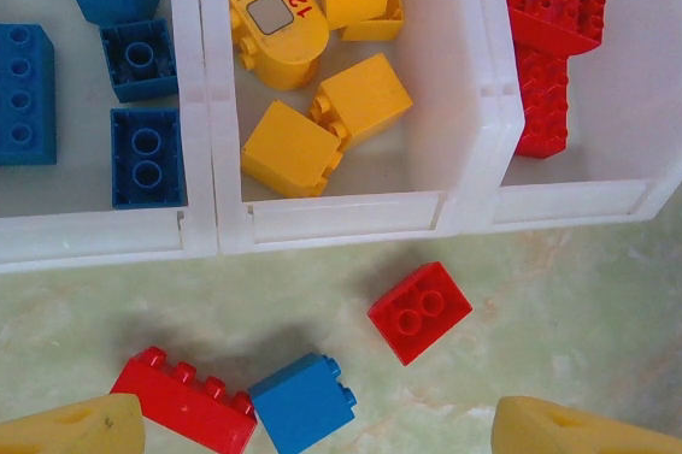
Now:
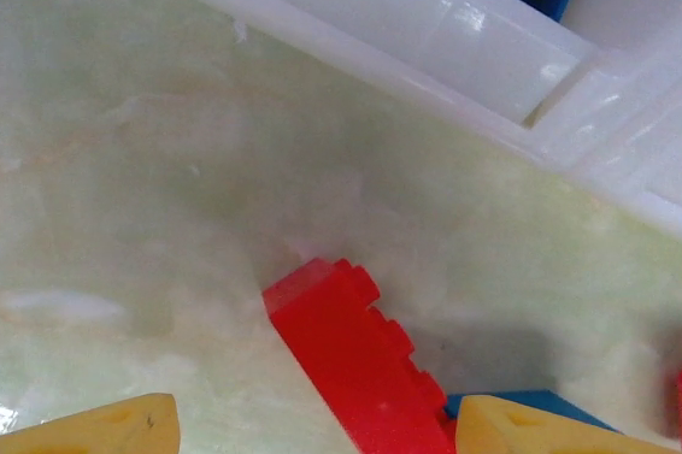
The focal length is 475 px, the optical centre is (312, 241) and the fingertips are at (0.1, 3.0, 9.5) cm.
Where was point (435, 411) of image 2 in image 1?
[215, 397]
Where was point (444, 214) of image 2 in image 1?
[200, 294]
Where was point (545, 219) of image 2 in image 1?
[255, 267]
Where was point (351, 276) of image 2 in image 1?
[142, 357]
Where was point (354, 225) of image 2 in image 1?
[155, 325]
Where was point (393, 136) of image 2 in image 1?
[151, 270]
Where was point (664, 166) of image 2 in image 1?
[250, 230]
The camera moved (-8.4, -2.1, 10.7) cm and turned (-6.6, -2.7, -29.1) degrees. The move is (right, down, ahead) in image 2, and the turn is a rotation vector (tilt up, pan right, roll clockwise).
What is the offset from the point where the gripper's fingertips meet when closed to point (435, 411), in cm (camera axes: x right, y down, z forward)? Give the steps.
Same point in image 1: (215, 397)
Lens distortion: small
With the camera's turn undone = (215, 397) rotated by (6.6, 2.7, 29.1) degrees = (191, 281)
Shift in x = 191 - 435 = -244 px
Pixels from centre = 191 - 312 = -121 px
Depth = (focal length * move right - pixels from centre * move ahead) / shift = (475 * (-8.4) - (-121) * 10.7) / (-244) = (-3990 - (-1294.7)) / (-244) = -2695.3 / (-244) = 11.0 cm
Right of the camera = (x - centre x) * depth / focal length = (435 - 312) * 11.0 / 475 = 2.8 cm
Down from the camera = (y - centre y) * depth / focal length = (411 - 241) * 11.0 / 475 = 3.9 cm
From the fingertips = (right, down, depth) - fingertips = (2.8, 3.9, 11.0) - (0.1, 3.0, 9.5) = (2.7, 0.9, 1.5) cm
Between the fingers? maybe
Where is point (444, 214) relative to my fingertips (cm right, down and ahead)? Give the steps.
Same point in image 1: (200, 294)
Lens distortion: small
With the camera's turn undone = (200, 294) rotated by (6.6, 2.7, 29.1) degrees = (224, 186)
Shift in x = 224 - 444 = -220 px
Pixels from centre = 224 - 312 = -88 px
Depth = (focal length * move right - pixels from centre * move ahead) / shift = (475 * (-8.4) - (-88) * 10.7) / (-220) = (-3990 - (-941.6)) / (-220) = -3048.4 / (-220) = 13.9 cm
Right of the camera = (x - centre x) * depth / focal length = (444 - 312) * 13.9 / 475 = 3.9 cm
Down from the camera = (y - centre y) * depth / focal length = (214 - 241) * 13.9 / 475 = -0.8 cm
From the fingertips = (right, down, depth) - fingertips = (3.9, -0.8, 13.9) - (0.1, 3.0, 9.5) = (3.8, -3.8, 4.4) cm
Between the fingers? no
